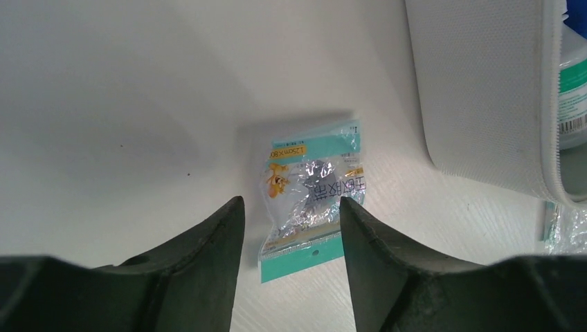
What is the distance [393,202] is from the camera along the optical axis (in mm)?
216

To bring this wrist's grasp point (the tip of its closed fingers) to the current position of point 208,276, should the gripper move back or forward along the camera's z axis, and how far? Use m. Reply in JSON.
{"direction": "back", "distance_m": 0.066}

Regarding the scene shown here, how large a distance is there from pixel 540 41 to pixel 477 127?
5.1 cm

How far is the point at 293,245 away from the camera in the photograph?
18.1 centimetres

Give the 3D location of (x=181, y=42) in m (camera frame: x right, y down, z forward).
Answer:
(-0.058, -0.063, 0.149)

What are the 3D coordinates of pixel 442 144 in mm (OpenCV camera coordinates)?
(97, -16, 197)

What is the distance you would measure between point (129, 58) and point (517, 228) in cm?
33.1

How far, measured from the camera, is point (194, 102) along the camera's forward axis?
157 mm

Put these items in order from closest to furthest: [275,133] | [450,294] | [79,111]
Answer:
[450,294]
[79,111]
[275,133]

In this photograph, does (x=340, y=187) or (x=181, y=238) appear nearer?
(x=181, y=238)

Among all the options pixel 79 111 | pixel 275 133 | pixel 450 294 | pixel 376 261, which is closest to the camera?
pixel 450 294

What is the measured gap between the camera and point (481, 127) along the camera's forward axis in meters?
0.17

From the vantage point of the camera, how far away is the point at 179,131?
15.7 centimetres

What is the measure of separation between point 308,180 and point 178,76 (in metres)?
0.09

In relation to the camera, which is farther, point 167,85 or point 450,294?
point 167,85

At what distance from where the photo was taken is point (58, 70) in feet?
0.44

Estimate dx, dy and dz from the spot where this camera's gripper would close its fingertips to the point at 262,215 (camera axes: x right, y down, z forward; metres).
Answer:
(-0.019, 0.011, 0.033)

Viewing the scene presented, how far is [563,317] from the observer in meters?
0.03

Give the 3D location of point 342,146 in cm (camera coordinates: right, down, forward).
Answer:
(2.8, -1.3, 17.8)

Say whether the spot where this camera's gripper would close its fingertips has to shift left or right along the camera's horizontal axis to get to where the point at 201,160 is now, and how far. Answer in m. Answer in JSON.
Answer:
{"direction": "left", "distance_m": 0.050}

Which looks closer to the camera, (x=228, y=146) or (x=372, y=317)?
(x=372, y=317)

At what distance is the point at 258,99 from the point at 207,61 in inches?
1.30

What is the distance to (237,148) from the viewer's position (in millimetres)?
170

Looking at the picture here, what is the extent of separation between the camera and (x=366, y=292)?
0.294 feet

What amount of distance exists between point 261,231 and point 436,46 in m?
0.15

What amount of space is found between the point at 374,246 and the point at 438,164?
0.15 meters

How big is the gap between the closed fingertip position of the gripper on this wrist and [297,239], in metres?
0.04
